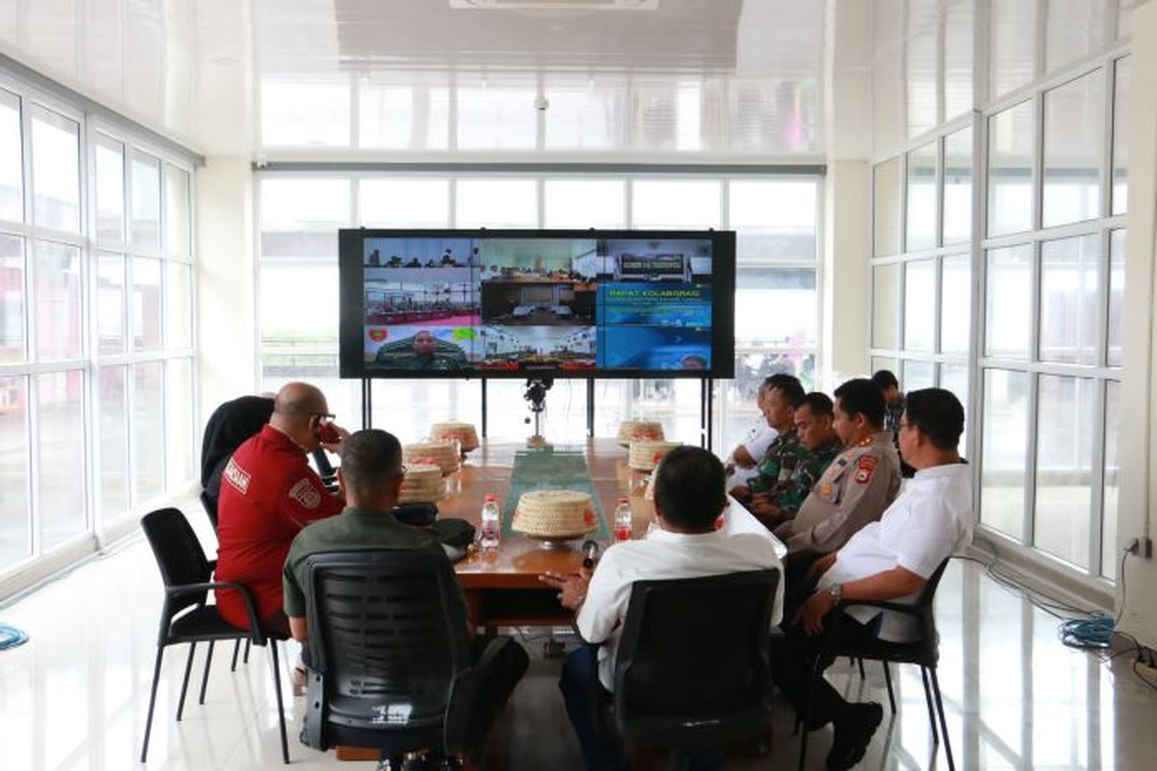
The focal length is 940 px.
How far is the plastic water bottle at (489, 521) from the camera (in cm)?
309.3
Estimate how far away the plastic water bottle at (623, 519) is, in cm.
312.7
